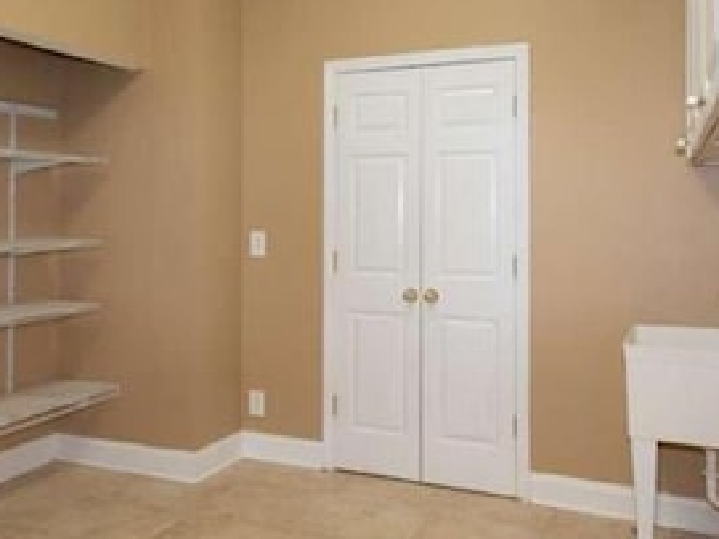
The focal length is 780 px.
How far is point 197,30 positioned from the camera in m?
3.76

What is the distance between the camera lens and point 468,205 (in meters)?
3.73

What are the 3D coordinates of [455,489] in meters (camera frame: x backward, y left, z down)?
(-3.84, -0.44, 1.01)

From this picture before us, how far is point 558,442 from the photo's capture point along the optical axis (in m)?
3.65

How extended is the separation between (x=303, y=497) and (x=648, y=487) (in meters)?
1.54

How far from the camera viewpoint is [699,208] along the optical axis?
3355 mm

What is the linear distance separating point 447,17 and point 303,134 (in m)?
0.94

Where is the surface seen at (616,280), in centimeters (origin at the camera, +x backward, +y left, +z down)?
(-350, -112, 3)

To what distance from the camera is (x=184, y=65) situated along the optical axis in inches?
148

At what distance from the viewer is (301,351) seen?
163 inches

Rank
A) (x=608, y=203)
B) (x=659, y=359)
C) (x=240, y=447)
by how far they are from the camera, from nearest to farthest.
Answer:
(x=659, y=359), (x=608, y=203), (x=240, y=447)

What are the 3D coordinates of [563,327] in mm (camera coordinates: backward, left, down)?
(-3601, -906, 243)

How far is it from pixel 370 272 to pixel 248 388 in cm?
94

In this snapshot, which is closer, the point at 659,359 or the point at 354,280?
the point at 659,359

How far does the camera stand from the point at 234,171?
411 centimetres

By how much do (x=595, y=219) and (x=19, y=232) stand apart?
278 cm

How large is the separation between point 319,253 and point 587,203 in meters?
1.34

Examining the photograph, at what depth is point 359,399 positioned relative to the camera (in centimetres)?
403

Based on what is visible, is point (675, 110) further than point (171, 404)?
No

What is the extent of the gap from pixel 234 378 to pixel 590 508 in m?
1.83

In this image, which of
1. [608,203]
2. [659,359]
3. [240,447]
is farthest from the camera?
[240,447]

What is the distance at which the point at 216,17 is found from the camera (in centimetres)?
388

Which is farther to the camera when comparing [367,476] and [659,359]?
[367,476]
